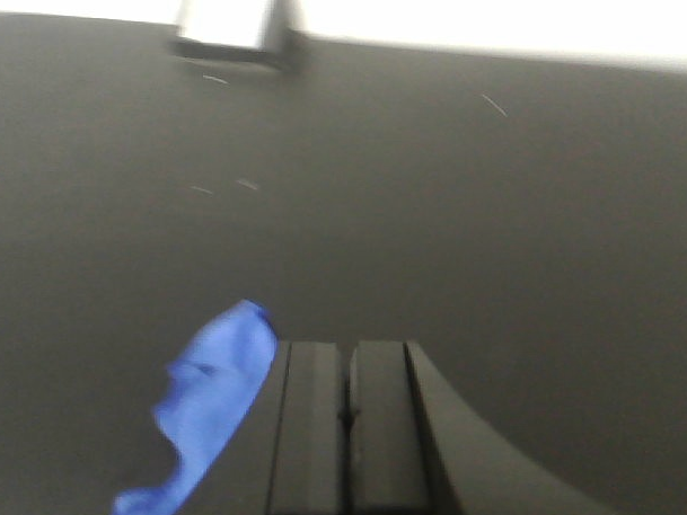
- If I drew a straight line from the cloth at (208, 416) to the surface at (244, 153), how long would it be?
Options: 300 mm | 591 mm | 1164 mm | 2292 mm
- 300 mm
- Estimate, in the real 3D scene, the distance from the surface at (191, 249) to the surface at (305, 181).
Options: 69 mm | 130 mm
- 130 mm
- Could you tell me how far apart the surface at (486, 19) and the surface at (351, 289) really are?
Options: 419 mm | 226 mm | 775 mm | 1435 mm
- 419 mm
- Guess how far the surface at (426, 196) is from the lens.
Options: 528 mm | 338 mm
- 528 mm
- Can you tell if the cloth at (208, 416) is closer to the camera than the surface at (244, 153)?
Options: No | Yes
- Yes
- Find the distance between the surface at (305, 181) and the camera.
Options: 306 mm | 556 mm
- 556 mm
